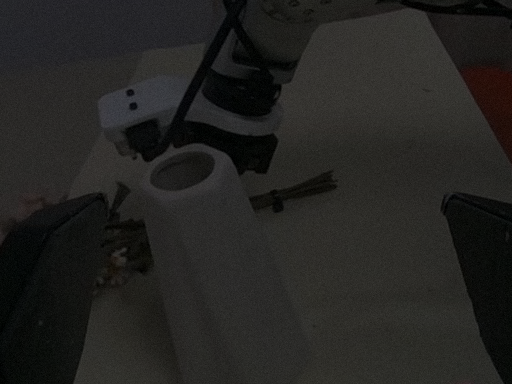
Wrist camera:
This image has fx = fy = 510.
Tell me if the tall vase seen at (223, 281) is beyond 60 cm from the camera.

No.

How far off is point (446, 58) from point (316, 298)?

Roughly 36.3 cm.

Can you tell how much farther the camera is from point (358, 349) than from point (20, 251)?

Roughly 23.8 cm.

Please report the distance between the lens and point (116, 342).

Roughly 34.0 cm.

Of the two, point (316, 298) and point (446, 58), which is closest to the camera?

Point (316, 298).

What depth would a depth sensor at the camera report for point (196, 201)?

Roughly 23.4 cm.

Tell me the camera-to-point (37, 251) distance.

Roughly 7.1 cm.

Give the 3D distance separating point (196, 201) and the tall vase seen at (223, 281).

Roughly 4.6 cm.

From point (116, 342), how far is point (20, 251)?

Roughly 29.0 cm.

